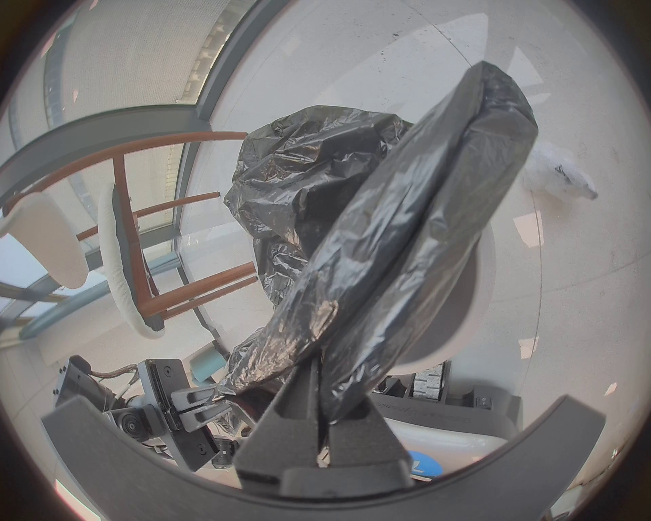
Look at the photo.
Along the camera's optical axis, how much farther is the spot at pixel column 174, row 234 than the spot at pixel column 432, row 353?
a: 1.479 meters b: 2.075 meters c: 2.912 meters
a
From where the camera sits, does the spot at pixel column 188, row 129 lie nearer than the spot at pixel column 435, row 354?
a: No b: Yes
a
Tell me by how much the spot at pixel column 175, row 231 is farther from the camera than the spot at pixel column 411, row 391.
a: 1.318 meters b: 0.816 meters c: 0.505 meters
a
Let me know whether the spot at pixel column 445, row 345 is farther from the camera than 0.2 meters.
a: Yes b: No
b
